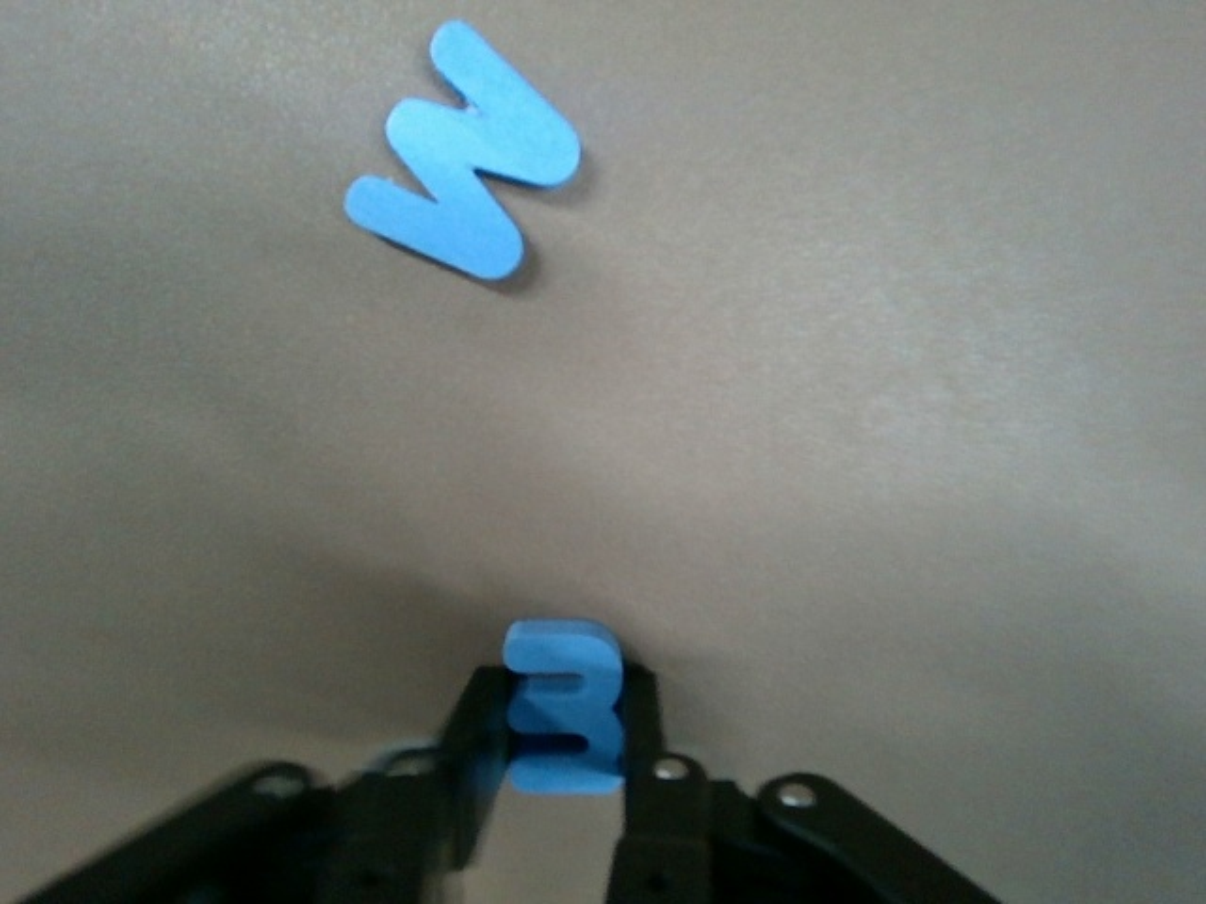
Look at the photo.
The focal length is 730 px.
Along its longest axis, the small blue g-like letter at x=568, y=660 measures 0.038 m.
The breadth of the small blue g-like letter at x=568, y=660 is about 0.022 m.
